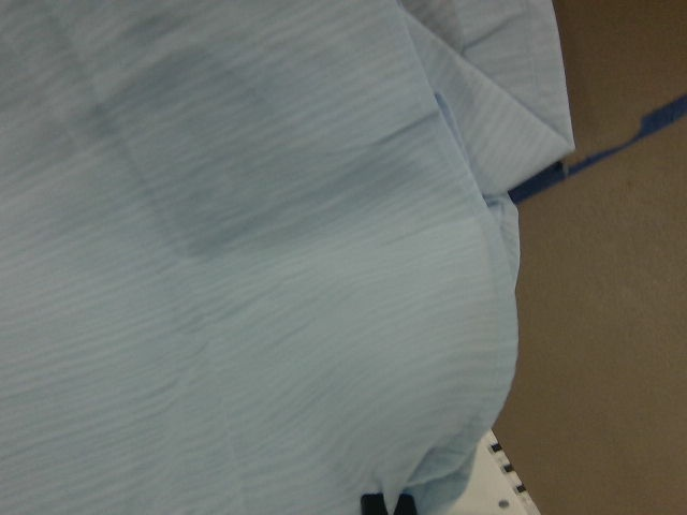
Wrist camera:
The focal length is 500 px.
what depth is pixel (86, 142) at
25.6 centimetres.
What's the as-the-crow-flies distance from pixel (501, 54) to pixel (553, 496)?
28.2 centimetres.
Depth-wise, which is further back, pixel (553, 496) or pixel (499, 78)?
Pixel (553, 496).
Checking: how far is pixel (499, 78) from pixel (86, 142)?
21.0 centimetres.
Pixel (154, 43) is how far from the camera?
23.8 centimetres.
